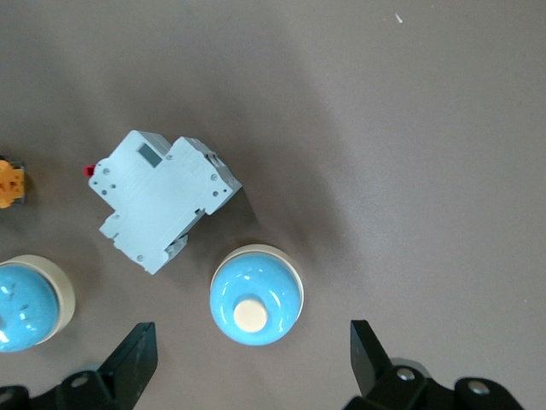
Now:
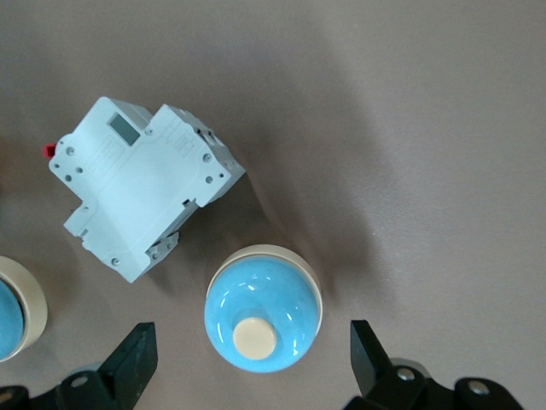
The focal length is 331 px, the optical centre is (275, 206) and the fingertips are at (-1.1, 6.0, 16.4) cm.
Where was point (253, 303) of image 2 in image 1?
[249, 290]
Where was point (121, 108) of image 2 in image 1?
[147, 138]
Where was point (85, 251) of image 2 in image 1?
[115, 250]
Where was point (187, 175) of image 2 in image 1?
[198, 190]
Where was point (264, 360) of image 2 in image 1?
[257, 335]
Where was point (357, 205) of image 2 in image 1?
[331, 207]
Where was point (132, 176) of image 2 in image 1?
[155, 191]
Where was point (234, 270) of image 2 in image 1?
[233, 264]
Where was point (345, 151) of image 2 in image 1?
[321, 165]
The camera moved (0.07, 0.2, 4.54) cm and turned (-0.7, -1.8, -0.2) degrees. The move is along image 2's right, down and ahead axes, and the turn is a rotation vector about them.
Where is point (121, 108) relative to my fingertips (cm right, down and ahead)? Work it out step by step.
Same point in image 1: (147, 138)
Lens distortion: small
Without the rotation = (147, 138) rotated by (0.7, 1.8, 0.2) degrees = (159, 134)
Parallax in x = 159 - 121 = 38 px
Pixels from centre = 159 - 275 = -116 px
Depth = (focal length * move right - pixels from centre * move ahead) / parallax = (331 * 0.07 - (-116) * 4.54) / 38 = (23.17 - (-526.64)) / 38 = 549.81 / 38 = 14.5 cm
Right of the camera = (x - centre x) * depth / focal length = (121 - 275) * 14.5 / 331 = -6.7 cm
Down from the camera = (y - centre y) * depth / focal length = (108 - 206) * 14.5 / 331 = -4.3 cm
From the fingertips = (right, down, depth) - fingertips = (-6.7, -4.3, 14.5) - (-1.1, 6.0, 16.4) = (-5.6, -10.3, -1.9) cm
Between the fingers? no
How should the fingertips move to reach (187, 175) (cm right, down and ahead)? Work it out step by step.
Same point in image 1: (198, 190)
Lens distortion: small
Without the rotation = (198, 190) rotated by (0.7, 1.8, 0.2) degrees = (209, 186)
Parallax in x = 209 - 187 = 22 px
Pixels from centre = 209 - 275 = -66 px
Depth = (focal length * move right - pixels from centre * move ahead) / parallax = (331 * 0.07 - (-66) * 4.54) / 22 = (23.17 - (-299.64)) / 22 = 322.81 / 22 = 14.7 cm
Right of the camera = (x - centre x) * depth / focal length = (187 - 275) * 14.7 / 331 = -3.9 cm
Down from the camera = (y - centre y) * depth / focal length = (175 - 206) * 14.7 / 331 = -1.4 cm
From the fingertips = (right, down, depth) - fingertips = (-3.9, -1.4, 14.7) - (-1.1, 6.0, 16.4) = (-2.8, -7.4, -1.7) cm
Between the fingers? no
